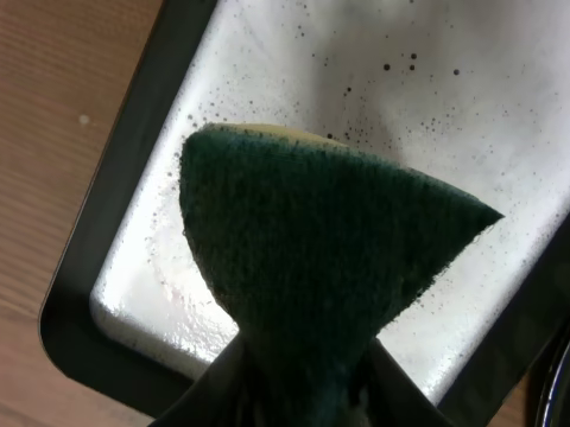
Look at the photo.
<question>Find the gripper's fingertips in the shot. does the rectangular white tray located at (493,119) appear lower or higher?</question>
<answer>higher</answer>
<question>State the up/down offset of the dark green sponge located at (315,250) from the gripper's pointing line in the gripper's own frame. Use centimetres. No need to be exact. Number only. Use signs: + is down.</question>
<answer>-4</answer>
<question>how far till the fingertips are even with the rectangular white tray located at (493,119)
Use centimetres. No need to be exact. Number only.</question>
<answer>10</answer>
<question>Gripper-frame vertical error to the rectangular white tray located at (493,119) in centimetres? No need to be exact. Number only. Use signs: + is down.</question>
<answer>-4</answer>
